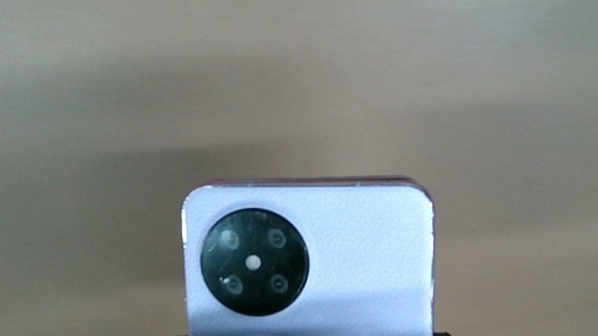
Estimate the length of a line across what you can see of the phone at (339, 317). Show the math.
Physical span ≈ 7.5 cm
Endpoints: (188, 317), (431, 317)
Span in the image = 431 − 188 = 243 px
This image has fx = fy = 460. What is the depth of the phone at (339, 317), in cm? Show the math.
Depth = focal length × physical span ÷ span in the image = 460 × 7.5 ÷ 243 = 14.2 cm
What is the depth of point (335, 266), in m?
0.14
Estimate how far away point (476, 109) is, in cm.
29.5
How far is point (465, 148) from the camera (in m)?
0.30
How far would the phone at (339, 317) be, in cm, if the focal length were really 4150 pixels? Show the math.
Depth = focal length × physical span ÷ span in the image = 4150 × 7.5 ÷ 243 = 128.1 cm
